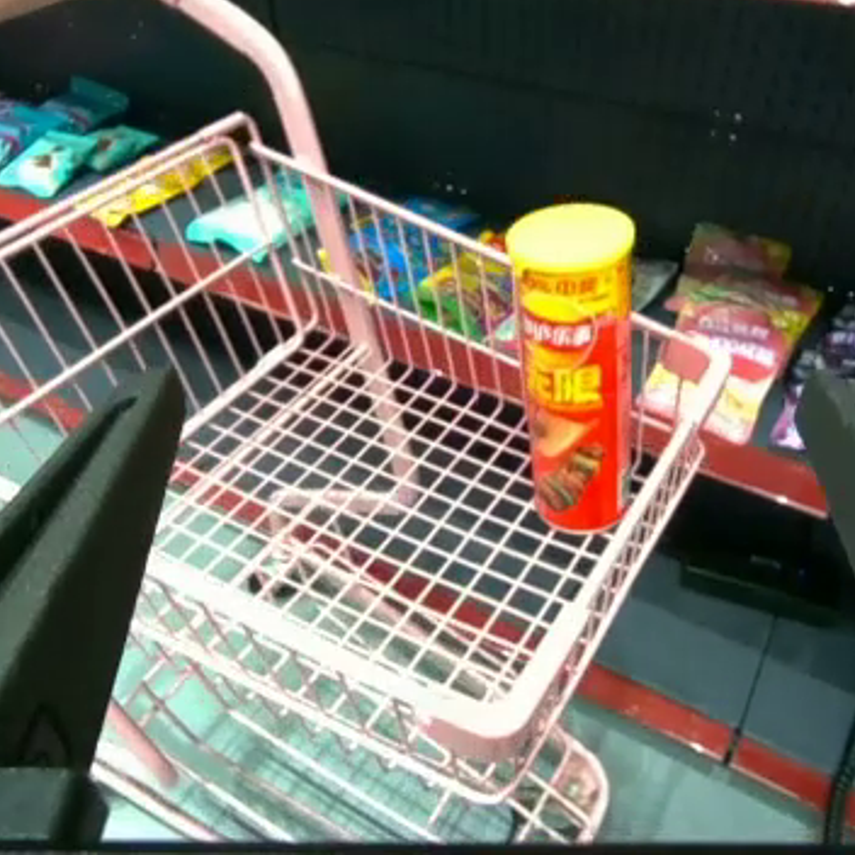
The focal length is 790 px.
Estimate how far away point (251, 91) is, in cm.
115.9
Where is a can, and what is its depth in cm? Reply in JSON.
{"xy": [576, 365], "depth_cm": 45.2}
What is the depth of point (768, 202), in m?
0.884
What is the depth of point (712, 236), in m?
0.933
